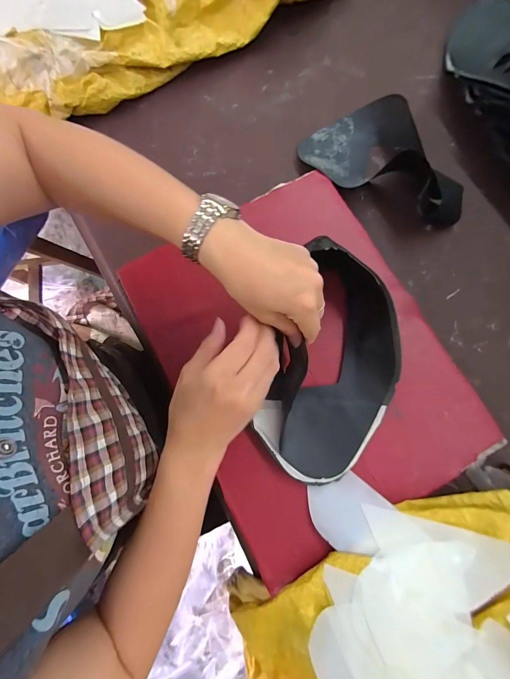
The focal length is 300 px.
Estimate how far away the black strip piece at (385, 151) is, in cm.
38.4
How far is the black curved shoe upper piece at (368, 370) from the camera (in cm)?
30.9
